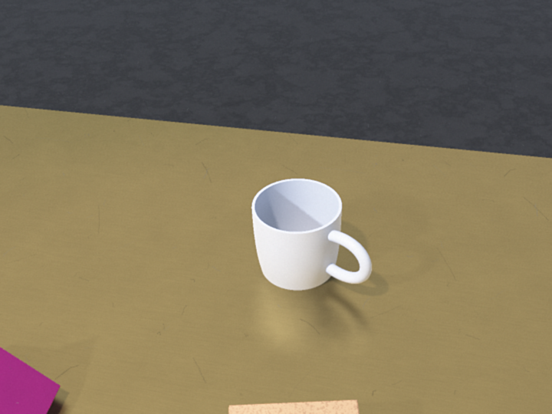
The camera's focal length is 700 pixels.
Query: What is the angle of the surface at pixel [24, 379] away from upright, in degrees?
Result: ~45°
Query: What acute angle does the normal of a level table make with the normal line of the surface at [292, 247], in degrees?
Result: ~89°
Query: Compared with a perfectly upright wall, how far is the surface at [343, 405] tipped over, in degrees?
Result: ~89°
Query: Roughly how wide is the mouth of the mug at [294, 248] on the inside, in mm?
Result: ~73 mm
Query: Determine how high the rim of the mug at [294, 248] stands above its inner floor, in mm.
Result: ~67 mm
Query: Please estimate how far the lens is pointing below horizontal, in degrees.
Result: ~38°
